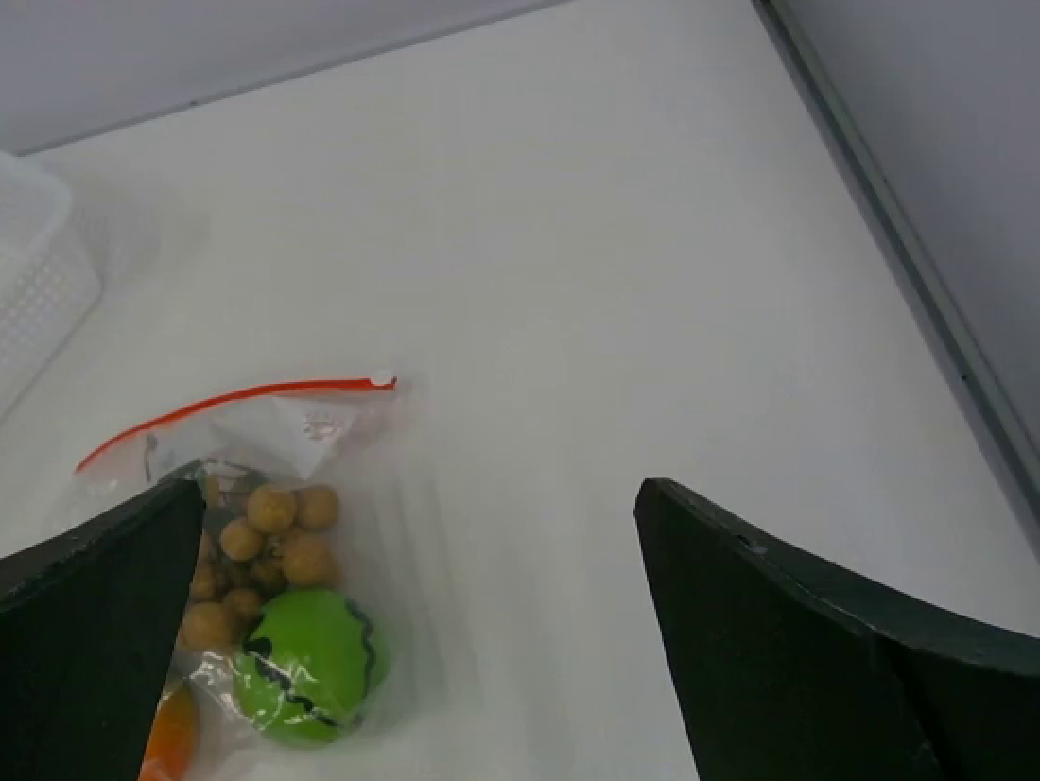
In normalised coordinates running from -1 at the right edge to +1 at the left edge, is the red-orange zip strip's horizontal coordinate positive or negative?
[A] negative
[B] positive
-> [B] positive
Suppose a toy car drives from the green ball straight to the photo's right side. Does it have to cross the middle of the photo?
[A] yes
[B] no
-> [A] yes
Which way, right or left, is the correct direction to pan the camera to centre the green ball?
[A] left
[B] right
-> [A] left
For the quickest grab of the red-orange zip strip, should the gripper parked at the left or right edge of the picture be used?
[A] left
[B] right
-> [A] left
